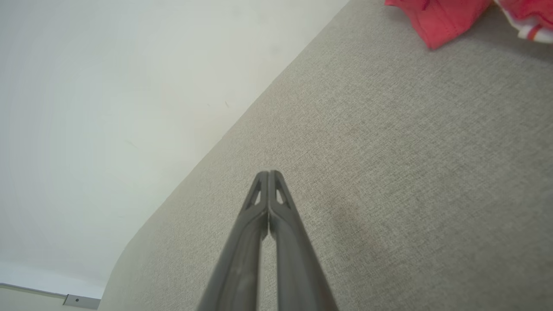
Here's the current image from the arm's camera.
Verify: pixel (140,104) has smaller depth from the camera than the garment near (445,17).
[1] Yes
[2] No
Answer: 2
